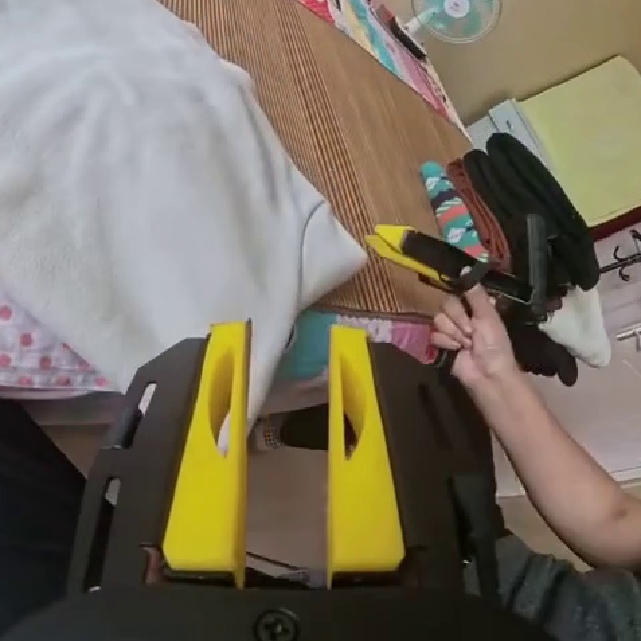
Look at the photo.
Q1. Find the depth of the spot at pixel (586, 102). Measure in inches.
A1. The spot at pixel (586, 102) sits about 79.2 in away.

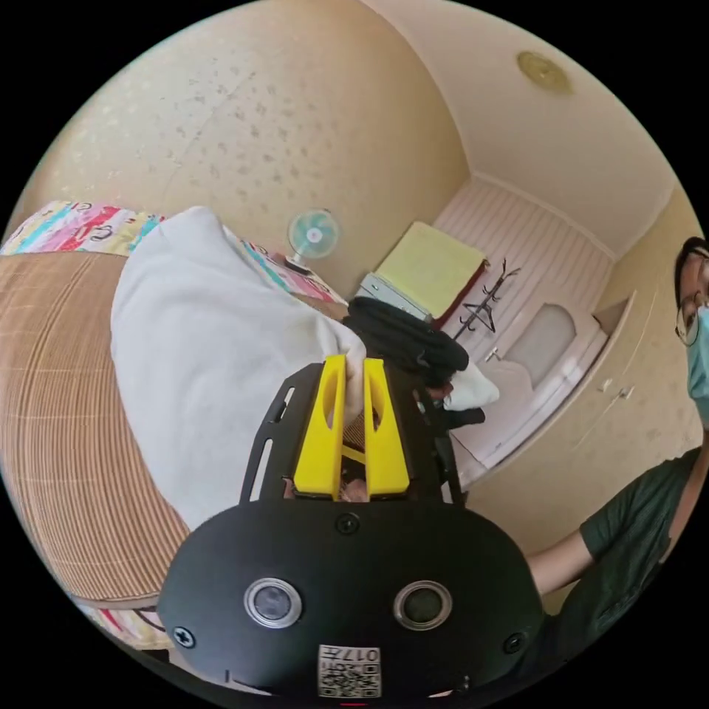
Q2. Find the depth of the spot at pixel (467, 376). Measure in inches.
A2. The spot at pixel (467, 376) sits about 29.5 in away.

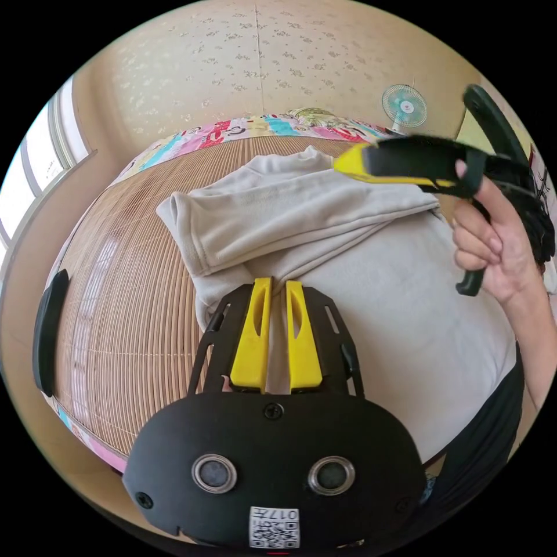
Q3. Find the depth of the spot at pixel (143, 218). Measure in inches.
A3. The spot at pixel (143, 218) sits about 11.0 in away.

